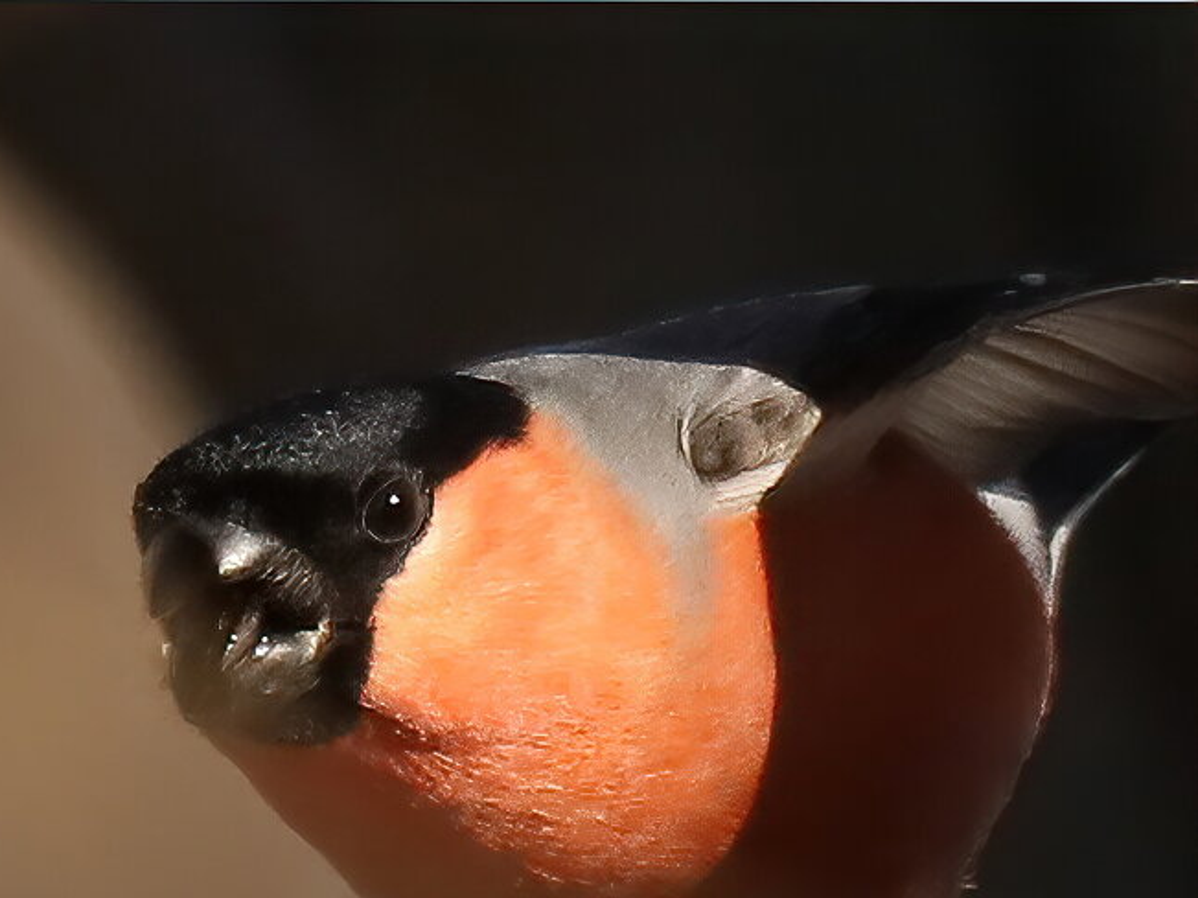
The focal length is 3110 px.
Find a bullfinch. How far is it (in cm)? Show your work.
Location: (657, 643)
Endpoints: (260, 790), (1195, 407)
Apparent size = sqrt((1195 - 260)**2 + (790 - 407)**2) = 1010 px
Physical size ~ 8.7 cm
Depth = focal length * physical size / apparent size = 3110 * 8.7 / 1010 = 26.8 cm
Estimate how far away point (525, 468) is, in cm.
25.9
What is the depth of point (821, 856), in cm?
27.4
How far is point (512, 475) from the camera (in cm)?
25.8
